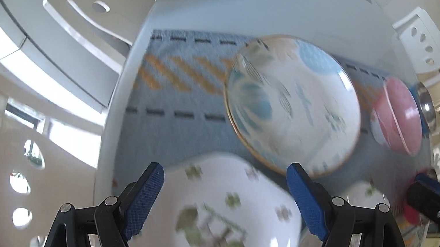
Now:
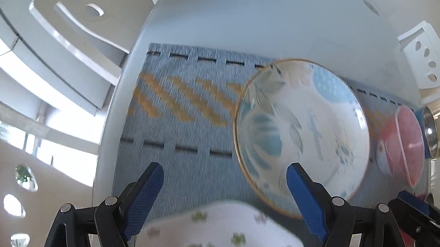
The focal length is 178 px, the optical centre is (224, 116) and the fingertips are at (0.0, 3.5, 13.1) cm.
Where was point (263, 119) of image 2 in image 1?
[253, 87]
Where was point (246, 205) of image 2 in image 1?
[237, 158]
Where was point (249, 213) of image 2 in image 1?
[240, 168]
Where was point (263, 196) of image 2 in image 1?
[253, 150]
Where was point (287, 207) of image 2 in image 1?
[277, 163]
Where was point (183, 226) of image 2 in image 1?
[177, 184]
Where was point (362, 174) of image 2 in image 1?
[354, 139]
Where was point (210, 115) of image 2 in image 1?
[206, 86]
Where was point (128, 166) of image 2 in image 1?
[131, 133]
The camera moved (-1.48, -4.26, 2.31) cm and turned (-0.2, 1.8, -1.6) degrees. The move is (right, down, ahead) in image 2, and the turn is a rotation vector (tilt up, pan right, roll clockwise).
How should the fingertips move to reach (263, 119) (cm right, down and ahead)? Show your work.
Same point in image 1: (253, 87)
Lens distortion: small
Corrected for the turn = (253, 87) rotated by (0.2, -1.8, 1.6) degrees = (248, 87)
Parallax in y = 87 − 119 = -32 px
Pixels from centre = 87 − 116 = -29 px
Depth = (focal length × move down − pixels from centre × move ahead) ÷ parallax = (178 × (-4.26) − (-29) × 2.31) ÷ (-32) = (-758.28 − (-66.99)) ÷ (-32) = -691.29 ÷ (-32) = 21.6 cm
Right of the camera ≈ 4.9 cm
Down from the camera ≈ 0.4 cm
From the fingertips = (right, down, depth) − fingertips = (4.9, 0.4, 21.6) − (0.0, 3.5, 13.1) = (4.9, -3.1, 8.5) cm
Between the fingers? no
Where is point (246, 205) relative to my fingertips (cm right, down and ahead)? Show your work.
Same point in image 1: (237, 158)
Lens distortion: too large to triangulate
Depth by eye ≈ 15.5 cm
Right of the camera ≈ 2.2 cm
Down from the camera ≈ 8.6 cm
From the fingertips = (right, down, depth) − fingertips = (2.2, 8.6, 15.5) − (0.0, 3.5, 13.1) = (2.2, 5.1, 2.4) cm
Between the fingers? no
